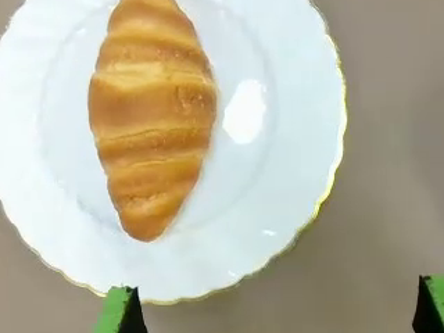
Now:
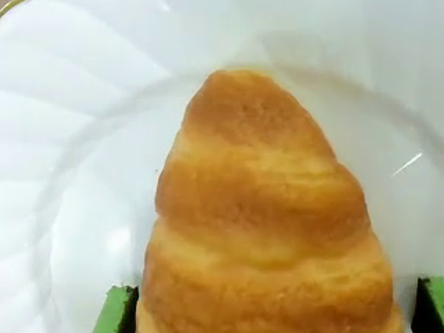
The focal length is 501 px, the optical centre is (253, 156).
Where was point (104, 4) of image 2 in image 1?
out of view
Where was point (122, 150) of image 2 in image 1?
[97, 28]
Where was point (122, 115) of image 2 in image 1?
[99, 12]
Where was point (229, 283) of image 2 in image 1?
[131, 37]
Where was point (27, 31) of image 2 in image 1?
out of view
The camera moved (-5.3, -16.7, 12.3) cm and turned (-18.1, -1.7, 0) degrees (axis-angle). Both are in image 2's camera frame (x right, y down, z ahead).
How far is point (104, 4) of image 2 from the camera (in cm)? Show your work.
Match in image 1: out of view, so can't triangulate
Estimated depth ≈ 12.0 cm
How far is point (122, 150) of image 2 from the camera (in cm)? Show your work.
Match in image 1: (97, 28)
Lens distortion: too large to triangulate
Estimated depth ≈ 13.7 cm
